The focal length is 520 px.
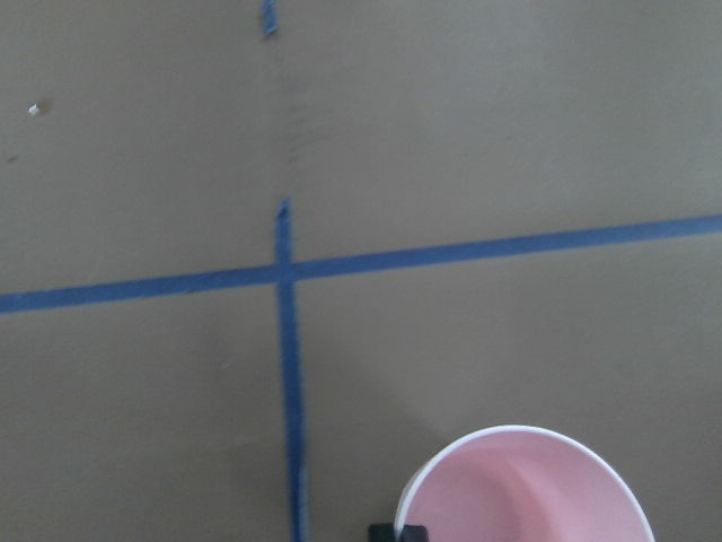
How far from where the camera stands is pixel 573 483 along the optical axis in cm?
21.1

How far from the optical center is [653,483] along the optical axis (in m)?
0.258

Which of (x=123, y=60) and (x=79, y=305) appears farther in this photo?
(x=123, y=60)

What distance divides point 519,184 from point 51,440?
0.904 ft

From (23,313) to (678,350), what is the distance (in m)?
0.339

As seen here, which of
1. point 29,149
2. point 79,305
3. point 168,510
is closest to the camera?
point 168,510

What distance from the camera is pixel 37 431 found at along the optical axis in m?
0.249

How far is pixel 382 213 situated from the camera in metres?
0.290

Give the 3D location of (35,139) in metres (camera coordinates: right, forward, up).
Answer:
(-0.181, 0.291, 0.075)

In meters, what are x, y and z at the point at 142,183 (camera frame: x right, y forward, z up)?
(-0.120, 0.287, 0.050)

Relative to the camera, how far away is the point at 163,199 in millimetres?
285

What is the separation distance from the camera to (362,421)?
0.849ft

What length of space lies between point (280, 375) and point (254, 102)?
0.158 m

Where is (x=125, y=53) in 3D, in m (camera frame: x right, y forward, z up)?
(-0.139, 0.310, 0.130)

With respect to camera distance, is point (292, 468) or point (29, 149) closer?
point (292, 468)

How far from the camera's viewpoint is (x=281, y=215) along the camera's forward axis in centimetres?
28.6

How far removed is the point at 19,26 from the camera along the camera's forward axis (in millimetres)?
311

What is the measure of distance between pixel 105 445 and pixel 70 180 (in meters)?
0.142

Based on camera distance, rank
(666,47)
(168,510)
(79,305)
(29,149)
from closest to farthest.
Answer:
1. (168,510)
2. (79,305)
3. (29,149)
4. (666,47)

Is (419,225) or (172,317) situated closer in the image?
(172,317)

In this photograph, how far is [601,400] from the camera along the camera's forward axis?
268 millimetres

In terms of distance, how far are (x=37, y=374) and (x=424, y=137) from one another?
23.9 centimetres

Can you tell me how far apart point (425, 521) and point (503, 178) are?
0.185 m
